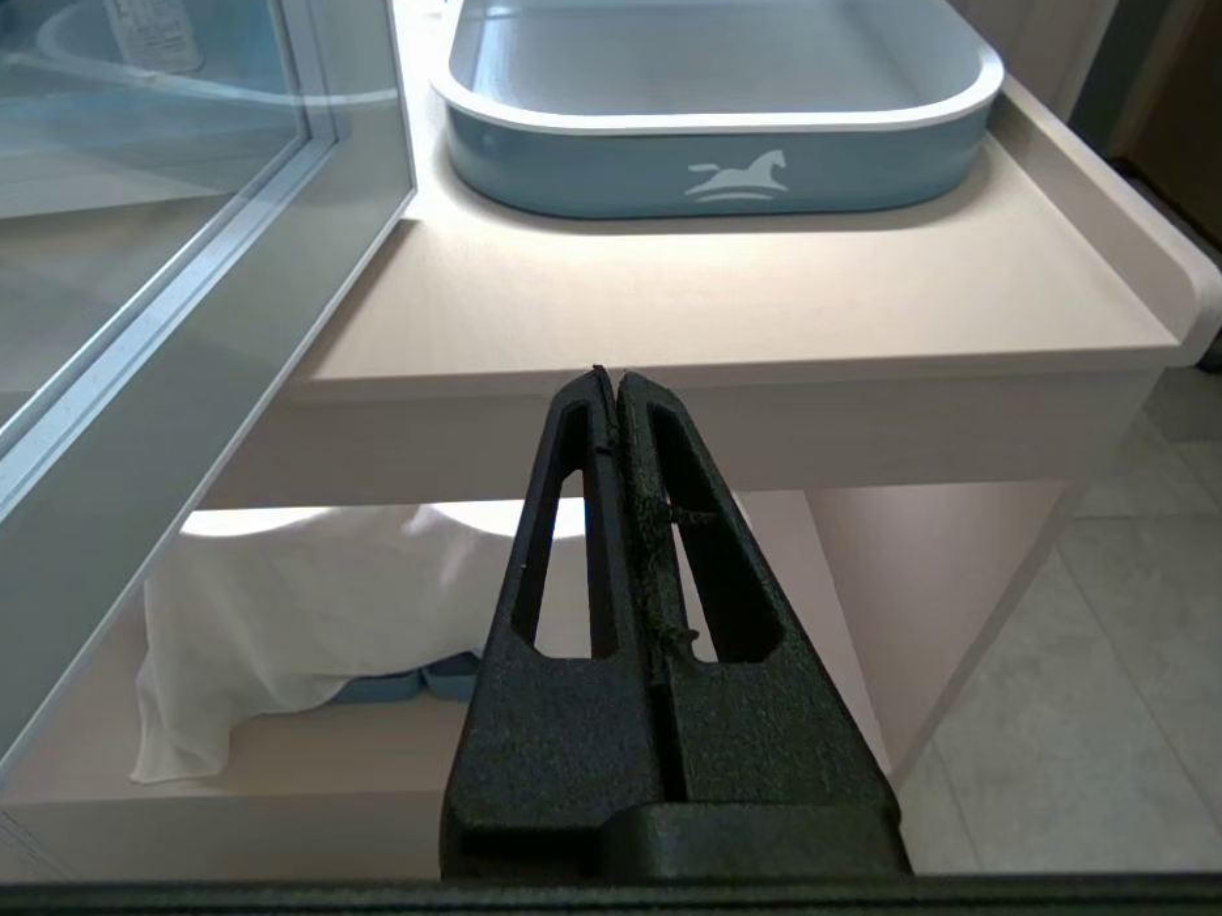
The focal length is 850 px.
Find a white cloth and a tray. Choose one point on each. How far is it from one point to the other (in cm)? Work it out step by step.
White cloth: at (329, 599), depth: about 70.5 cm
Tray: at (661, 93), depth: about 61.1 cm
Offset across the image: about 46.2 cm
Depth offset = 70.5 - 61.1 = 9.4 cm
Straight-line distance = sqrt(offset across the image^2 + depth offset^2) = sqrt(46.2^2 + 9.4^2) = 47.1 cm
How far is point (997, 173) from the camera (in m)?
0.516
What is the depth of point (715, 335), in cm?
41.7
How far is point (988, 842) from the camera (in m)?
1.102
